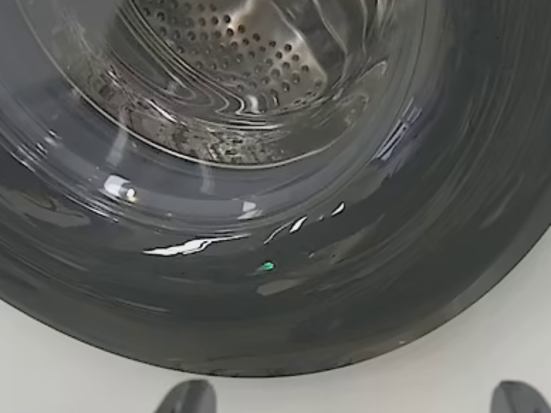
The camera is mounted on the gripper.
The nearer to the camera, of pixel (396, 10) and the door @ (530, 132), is the door @ (530, 132).
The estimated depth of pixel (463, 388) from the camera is 46.3 centimetres.
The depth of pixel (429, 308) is 38.4 centimetres.
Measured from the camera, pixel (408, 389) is 47.6 centimetres away.
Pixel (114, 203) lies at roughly 46.2 centimetres from the camera.
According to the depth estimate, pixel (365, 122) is 41.2 centimetres from the camera.
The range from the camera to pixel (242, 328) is 43.1 centimetres.
